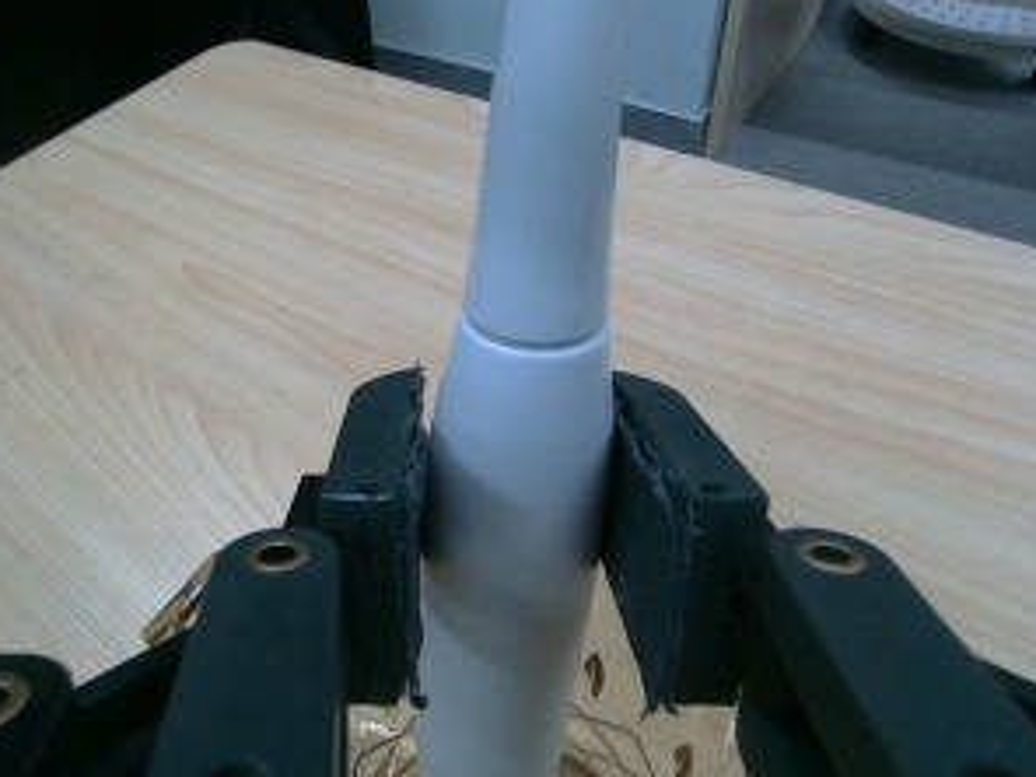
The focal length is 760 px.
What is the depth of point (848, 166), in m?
1.36
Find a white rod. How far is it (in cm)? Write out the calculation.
Position in the image: (523, 418)
Edges: (447, 379), (611, 390)
Apparent size = √((611 − 447)² + (390 − 379)²) = 164 px
True size ≈ 1.9 cm
Depth = focal length × true size ÷ apparent size = 760 × 1.9 ÷ 164 = 8.8 cm
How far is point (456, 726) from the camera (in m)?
0.10
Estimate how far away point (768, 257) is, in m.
0.31
